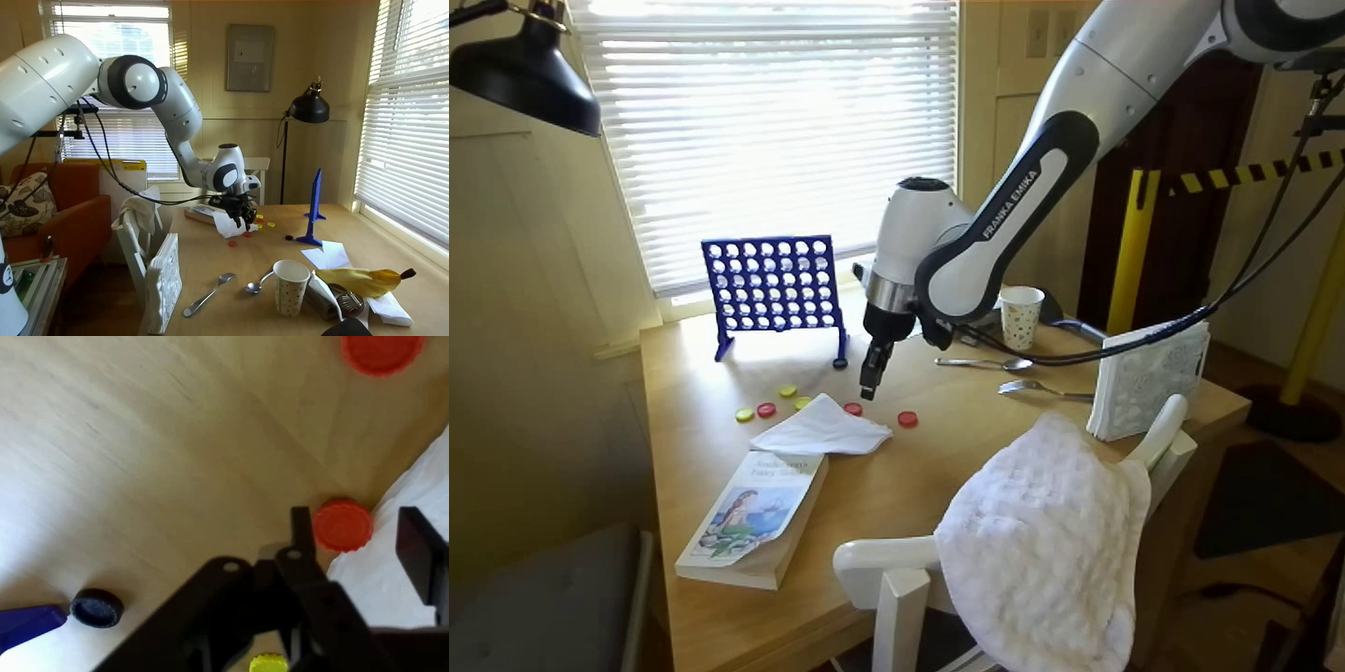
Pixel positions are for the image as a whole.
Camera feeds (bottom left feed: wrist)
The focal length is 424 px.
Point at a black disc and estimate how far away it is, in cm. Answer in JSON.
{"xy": [97, 607], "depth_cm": 26.9}
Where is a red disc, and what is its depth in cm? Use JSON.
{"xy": [343, 526], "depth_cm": 22.4}
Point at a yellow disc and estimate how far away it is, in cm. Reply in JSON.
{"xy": [267, 669], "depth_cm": 30.7}
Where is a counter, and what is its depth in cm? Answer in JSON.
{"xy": [139, 416], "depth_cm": 19.6}
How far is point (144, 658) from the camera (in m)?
0.09
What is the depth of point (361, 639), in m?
0.08
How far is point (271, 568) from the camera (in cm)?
12.7
